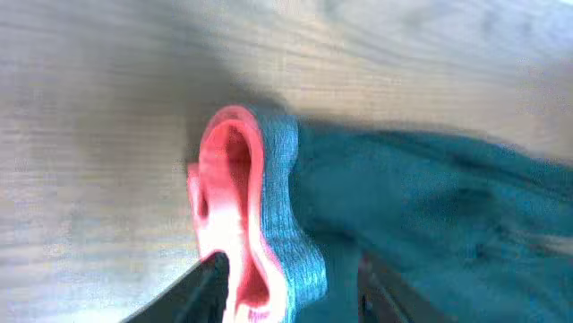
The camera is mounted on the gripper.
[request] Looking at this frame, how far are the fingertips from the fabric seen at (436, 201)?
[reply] Roughly 25.0cm.
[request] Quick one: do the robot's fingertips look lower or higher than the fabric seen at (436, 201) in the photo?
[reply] Lower.
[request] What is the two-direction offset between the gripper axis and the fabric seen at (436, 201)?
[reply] 15.1cm to the right, 9.3cm down.
